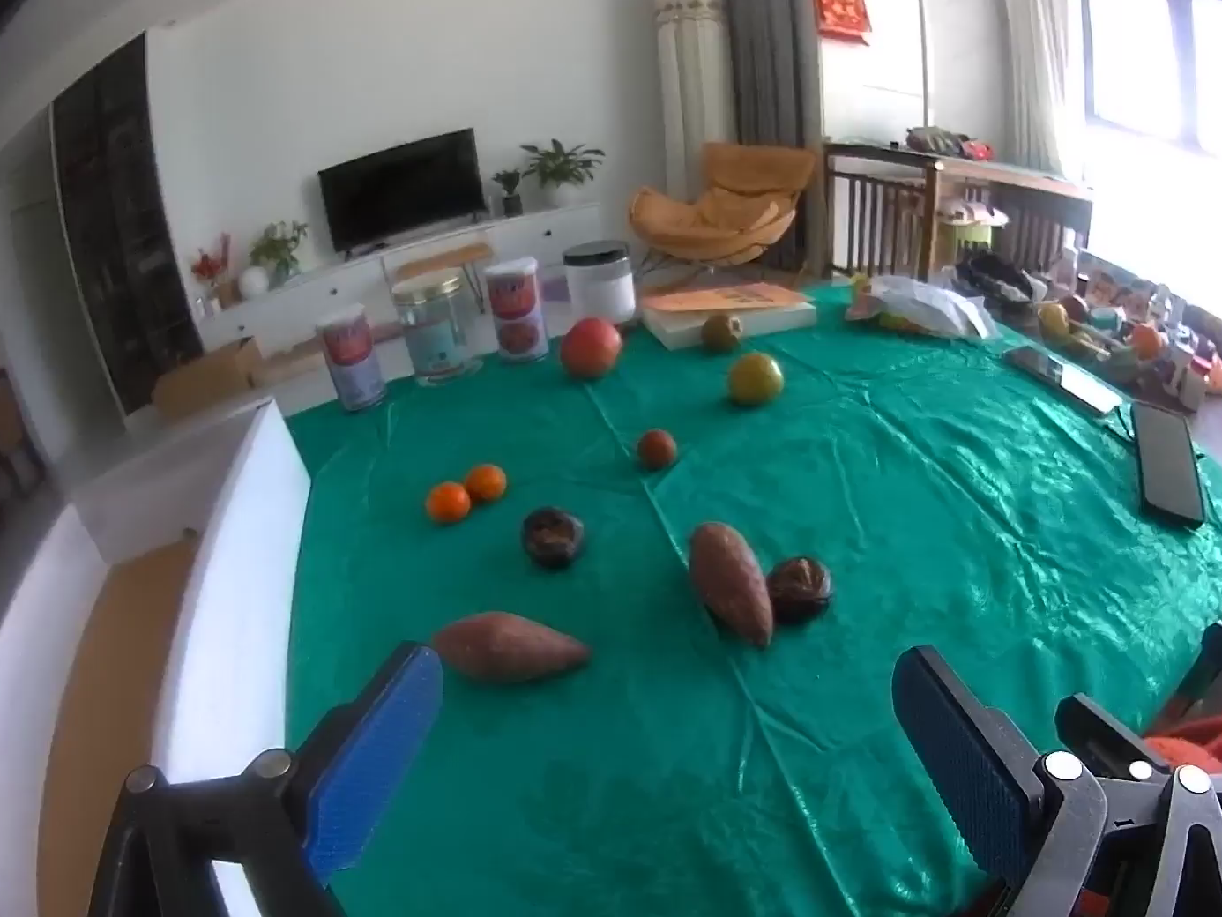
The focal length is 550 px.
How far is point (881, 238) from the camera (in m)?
2.109
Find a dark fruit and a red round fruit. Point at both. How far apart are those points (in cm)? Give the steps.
Dark fruit: at (801, 583), depth ≈ 30.3 cm
Red round fruit: at (590, 347), depth ≈ 55.7 cm
Gap across the image ≈ 25.7 cm
Depth gap = 55.7 − 30.3 = 25.4 cm
Distance = √(gap across the image² + depth gap²) = √(25.7² + 25.4²) = 36.1 cm
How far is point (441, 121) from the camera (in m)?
2.243
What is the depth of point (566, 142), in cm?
253.6
